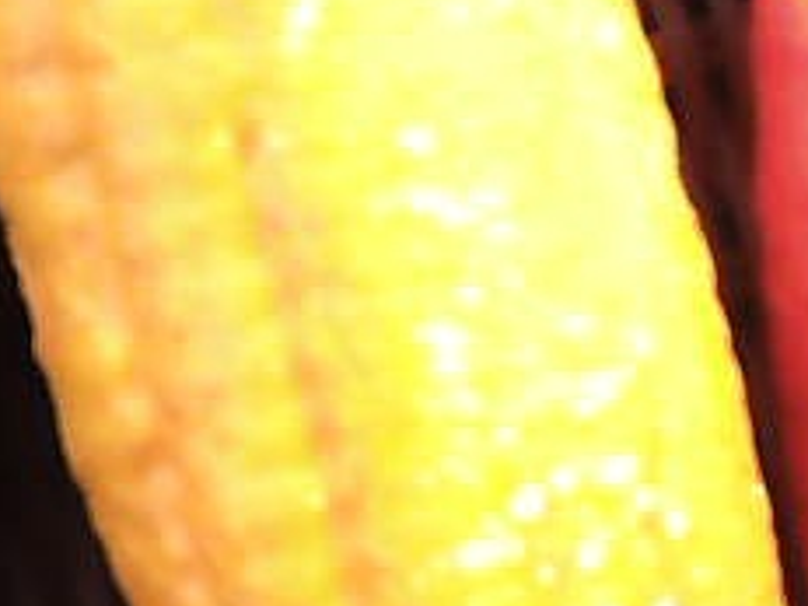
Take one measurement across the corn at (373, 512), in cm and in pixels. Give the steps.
Actual span ≈ 4.0 cm
Opposite edges: (123, 585), (741, 406)
Span in pixels = √((741 − 123)² + (585 − 406)²) = 643 px
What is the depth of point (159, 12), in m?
0.086
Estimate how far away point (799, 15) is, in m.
0.115
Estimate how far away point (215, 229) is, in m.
0.087
